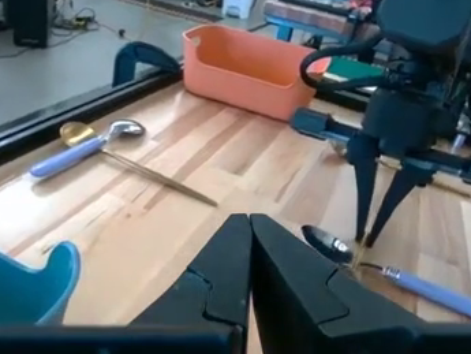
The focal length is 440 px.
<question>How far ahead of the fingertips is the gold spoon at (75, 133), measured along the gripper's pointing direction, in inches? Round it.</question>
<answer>13in</answer>
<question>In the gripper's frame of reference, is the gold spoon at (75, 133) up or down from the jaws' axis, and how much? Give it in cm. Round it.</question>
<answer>down 7cm</answer>
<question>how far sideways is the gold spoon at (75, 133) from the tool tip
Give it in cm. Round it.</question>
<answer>left 15cm</answer>
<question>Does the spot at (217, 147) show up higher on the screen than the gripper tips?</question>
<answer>yes</answer>
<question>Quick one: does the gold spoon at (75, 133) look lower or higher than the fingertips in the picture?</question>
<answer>higher</answer>
